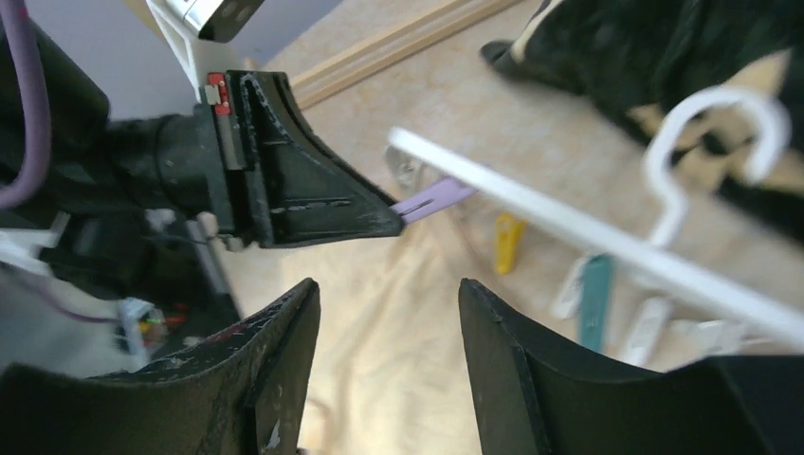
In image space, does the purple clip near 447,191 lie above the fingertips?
Yes.
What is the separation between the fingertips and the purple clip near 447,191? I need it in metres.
Around 0.101 m to the purple clip near 447,191.
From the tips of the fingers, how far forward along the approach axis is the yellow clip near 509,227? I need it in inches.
It's 6.4 in.
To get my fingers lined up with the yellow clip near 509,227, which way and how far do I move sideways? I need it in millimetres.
102 mm right or so.
